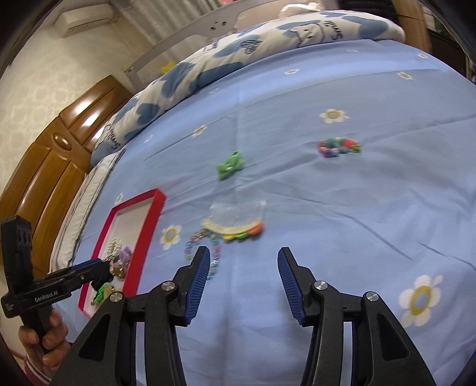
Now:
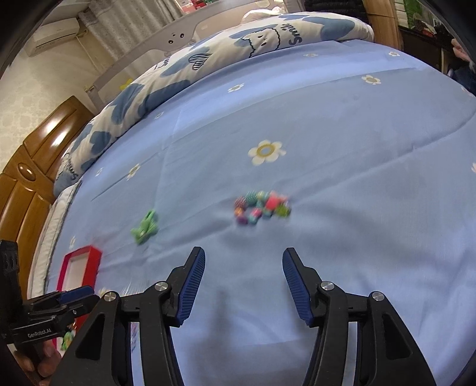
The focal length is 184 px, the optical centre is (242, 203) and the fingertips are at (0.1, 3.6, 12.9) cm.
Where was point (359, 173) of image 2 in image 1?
[403, 133]
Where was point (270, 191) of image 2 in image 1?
[344, 138]
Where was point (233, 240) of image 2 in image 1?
[323, 166]
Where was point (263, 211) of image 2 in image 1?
[341, 149]
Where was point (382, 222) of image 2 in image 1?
[421, 160]
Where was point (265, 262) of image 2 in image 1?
[350, 179]
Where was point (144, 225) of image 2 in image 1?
[231, 160]
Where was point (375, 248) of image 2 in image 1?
[419, 174]
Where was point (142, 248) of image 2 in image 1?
[227, 181]
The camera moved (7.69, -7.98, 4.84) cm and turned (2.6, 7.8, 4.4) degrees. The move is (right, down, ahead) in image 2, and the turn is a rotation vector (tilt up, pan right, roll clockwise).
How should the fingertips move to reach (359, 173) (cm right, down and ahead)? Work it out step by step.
Same point in image 1: (403, 133)
Lens distortion: too large to triangulate
Estimated depth ≈ 16.2 cm
Right of the camera ≈ 12.3 cm
Down from the camera ≈ -3.2 cm
Offset = (right, down, depth) − fingertips = (12.3, -3.2, 16.2) − (0.1, 3.6, 12.9) = (12.2, -6.8, 3.3) cm
If I closed now, would that point be between the fingertips? no
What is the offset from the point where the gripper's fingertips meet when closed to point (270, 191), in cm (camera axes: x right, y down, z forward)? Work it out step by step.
Same point in image 1: (344, 138)
Lens distortion: too large to triangulate
Estimated depth ≈ 19.6 cm
Right of the camera = (x − centre x) × depth / focal length = (270 − 242) × 19.6 / 184 = 3.0 cm
Down from the camera = (y − centre y) × depth / focal length = (191 − 203) × 19.6 / 184 = -1.3 cm
Offset = (right, down, depth) − fingertips = (3.0, -1.3, 19.6) − (0.1, 3.6, 12.9) = (2.9, -4.9, 6.7) cm
If I closed now, would that point be between the fingertips? no
